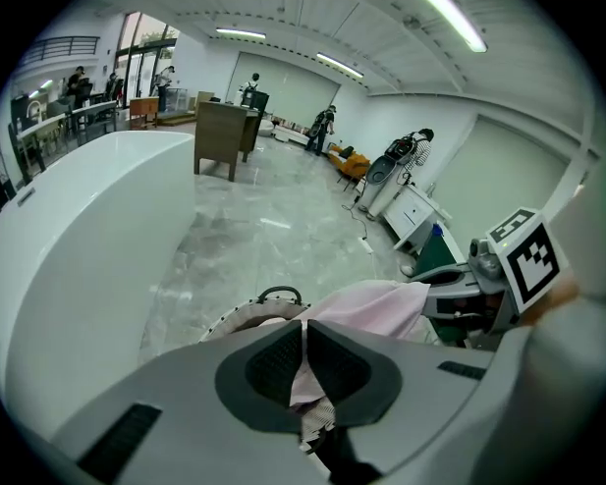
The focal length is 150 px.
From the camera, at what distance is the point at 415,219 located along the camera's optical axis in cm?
165.5

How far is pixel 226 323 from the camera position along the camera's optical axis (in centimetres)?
32.1

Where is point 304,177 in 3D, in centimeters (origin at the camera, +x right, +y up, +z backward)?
(3.2, 108.8, -236.7)

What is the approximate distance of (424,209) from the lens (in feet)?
5.055

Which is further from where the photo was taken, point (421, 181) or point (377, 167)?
point (421, 181)

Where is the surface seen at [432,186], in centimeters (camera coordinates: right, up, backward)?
(203.1, 90.4, -183.0)

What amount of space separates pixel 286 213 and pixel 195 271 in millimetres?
931

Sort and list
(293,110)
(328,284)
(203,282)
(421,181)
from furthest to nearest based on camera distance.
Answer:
(293,110)
(421,181)
(328,284)
(203,282)

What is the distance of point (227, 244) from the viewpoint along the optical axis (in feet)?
2.986

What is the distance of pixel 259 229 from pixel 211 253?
1.356 ft

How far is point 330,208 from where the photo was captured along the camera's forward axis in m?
1.884

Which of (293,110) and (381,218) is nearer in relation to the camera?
(381,218)

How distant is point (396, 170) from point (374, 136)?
93.82 inches

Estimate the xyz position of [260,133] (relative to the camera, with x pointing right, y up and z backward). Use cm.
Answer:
(-120.7, 315.3, -366.1)

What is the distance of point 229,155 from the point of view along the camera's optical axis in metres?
1.259

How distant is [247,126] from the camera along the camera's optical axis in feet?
5.339

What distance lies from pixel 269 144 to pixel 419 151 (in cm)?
313.8

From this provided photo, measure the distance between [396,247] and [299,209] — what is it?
4.685 ft

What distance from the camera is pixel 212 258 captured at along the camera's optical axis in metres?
0.800

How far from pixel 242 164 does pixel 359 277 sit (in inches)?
79.48

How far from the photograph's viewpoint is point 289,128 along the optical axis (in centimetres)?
432.9

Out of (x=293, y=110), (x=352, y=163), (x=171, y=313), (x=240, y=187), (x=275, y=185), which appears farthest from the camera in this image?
(x=293, y=110)
